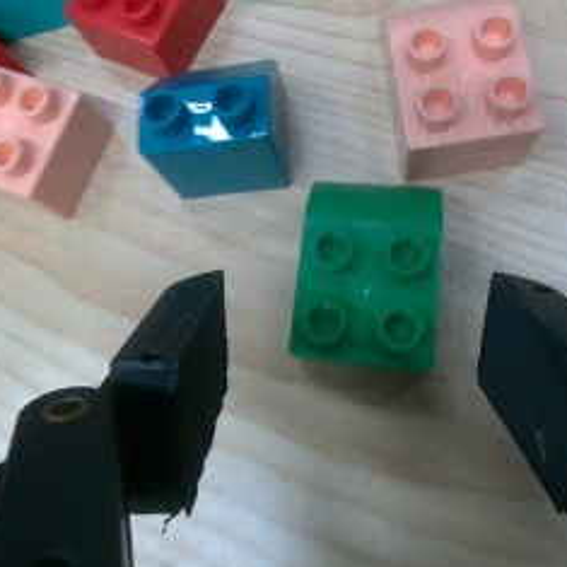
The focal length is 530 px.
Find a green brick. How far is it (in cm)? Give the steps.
Location: (367, 276)
Opposite edges: (361, 364), (376, 186)
Span in pixels = sqrt((376 - 361)**2 + (364 - 186)**2) = 179 px
Physical span ~ 4.2 cm
Distance from the camera = focal length * physical span / span in pixels = 530 * 4.2 / 179 = 12.4 cm
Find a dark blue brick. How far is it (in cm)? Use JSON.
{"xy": [215, 126], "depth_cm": 12.0}
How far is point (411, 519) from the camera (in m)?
0.123
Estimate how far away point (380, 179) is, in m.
0.142
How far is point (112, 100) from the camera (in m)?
0.159
